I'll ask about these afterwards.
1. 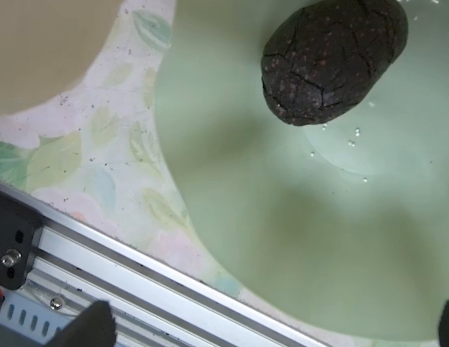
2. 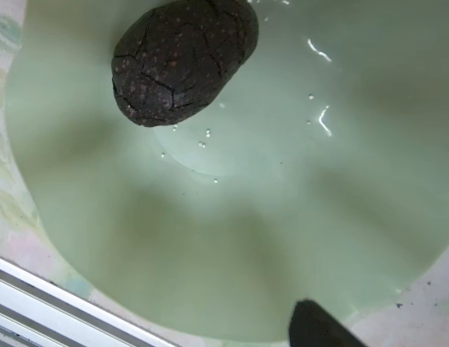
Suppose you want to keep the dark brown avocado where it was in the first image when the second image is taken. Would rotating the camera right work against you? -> yes
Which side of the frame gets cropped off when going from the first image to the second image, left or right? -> left
